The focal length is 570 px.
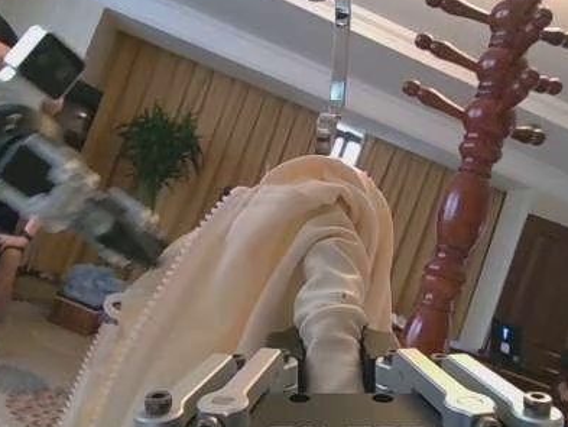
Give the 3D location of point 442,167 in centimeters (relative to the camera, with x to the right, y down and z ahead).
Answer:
(149.8, -43.4, 529.2)

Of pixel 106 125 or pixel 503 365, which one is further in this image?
pixel 106 125

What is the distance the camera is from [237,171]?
500.2 centimetres

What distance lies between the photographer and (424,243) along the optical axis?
520.0 cm

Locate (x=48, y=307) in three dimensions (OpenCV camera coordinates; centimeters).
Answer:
(-167.5, 67.1, 406.6)

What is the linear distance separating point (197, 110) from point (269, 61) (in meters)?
0.90

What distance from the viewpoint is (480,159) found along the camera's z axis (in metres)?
0.93

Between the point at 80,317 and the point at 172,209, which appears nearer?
the point at 80,317

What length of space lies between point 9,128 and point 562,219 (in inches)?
196.04

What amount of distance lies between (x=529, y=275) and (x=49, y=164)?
4.74 m

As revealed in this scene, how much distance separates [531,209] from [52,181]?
15.907 ft

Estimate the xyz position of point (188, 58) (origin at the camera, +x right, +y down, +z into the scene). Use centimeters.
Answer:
(-82.3, -133.9, 492.7)

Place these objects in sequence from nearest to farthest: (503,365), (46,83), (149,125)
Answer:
(46,83) → (503,365) → (149,125)

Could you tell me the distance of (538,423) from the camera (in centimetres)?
12.0

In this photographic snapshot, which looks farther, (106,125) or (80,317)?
(106,125)

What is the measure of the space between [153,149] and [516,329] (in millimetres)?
2896

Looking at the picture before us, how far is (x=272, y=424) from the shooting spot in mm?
122

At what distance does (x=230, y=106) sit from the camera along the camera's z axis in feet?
16.52

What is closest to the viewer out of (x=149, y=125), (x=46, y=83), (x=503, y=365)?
(x=46, y=83)

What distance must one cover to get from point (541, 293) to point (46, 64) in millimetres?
4743

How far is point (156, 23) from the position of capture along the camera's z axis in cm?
427.7

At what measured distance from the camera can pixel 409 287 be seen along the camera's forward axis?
202.80 inches

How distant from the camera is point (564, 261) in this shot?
179.86 inches
